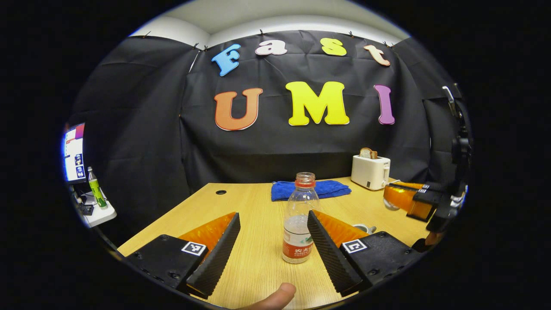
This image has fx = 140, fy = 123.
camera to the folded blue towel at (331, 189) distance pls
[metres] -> 0.503 metres.
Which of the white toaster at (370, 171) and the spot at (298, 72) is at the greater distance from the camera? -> The spot at (298, 72).
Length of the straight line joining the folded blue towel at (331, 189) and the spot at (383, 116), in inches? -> 24.1 inches.
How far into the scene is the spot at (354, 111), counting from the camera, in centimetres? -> 62.3 centimetres.
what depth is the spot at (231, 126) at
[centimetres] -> 68.9 centimetres.
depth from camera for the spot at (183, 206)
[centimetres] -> 40.8 centimetres.
